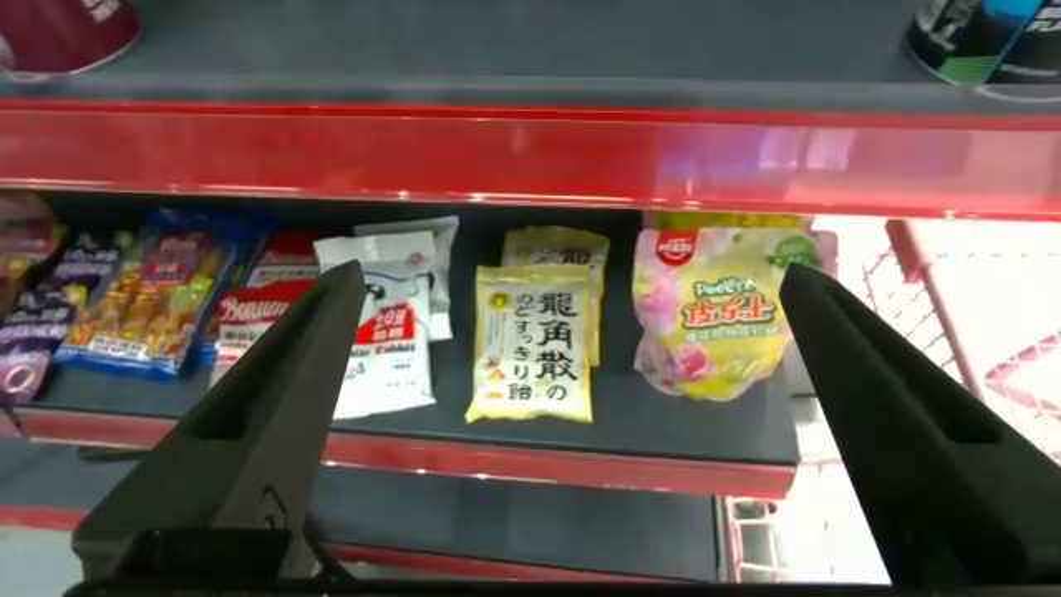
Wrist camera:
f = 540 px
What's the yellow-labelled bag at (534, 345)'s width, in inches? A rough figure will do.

That'd be about 5 in.

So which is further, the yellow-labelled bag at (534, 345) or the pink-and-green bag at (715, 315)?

Farther: the yellow-labelled bag

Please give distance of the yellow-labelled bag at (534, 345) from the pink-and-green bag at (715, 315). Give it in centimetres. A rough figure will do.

Approximately 20 cm.

